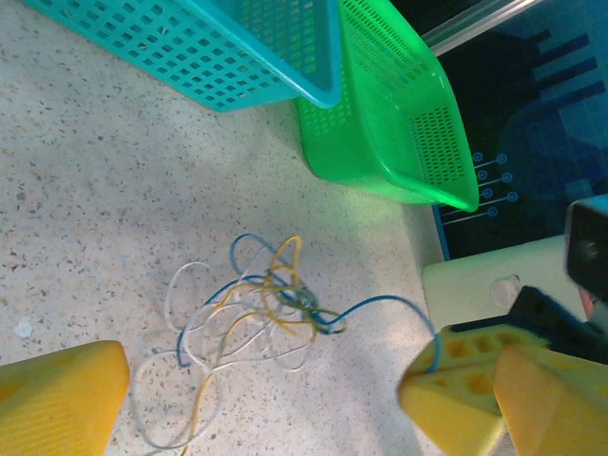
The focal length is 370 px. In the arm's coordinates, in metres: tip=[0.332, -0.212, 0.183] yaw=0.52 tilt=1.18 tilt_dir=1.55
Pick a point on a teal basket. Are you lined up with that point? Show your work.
Teal basket: pixel (260, 49)
Where the gripper would land if lowered straight down: (58, 379)
Offset right in the image ~ 0.025 m
Offset up in the image ~ 0.182 m
Image right, in the arm's axes = (cos(yaw), sin(yaw)) = (cos(0.52), sin(0.52)) = (0.868, 0.497)
Image up, in the arm's axes = (-sin(yaw), cos(yaw)) = (-0.497, 0.868)
Move = offset right * image right + offset up * image up = 0.025 * (0.868, 0.497) + 0.182 * (-0.497, 0.868) = (-0.069, 0.170) m
New position = tip + move = (0.332, -0.212) + (-0.069, 0.170) = (0.263, -0.042) m
Distance to move = sqrt((-0.069)**2 + 0.170**2) = 0.183 m
Lined up (within 0.02 m)? 0.183 >= 0.02, so no
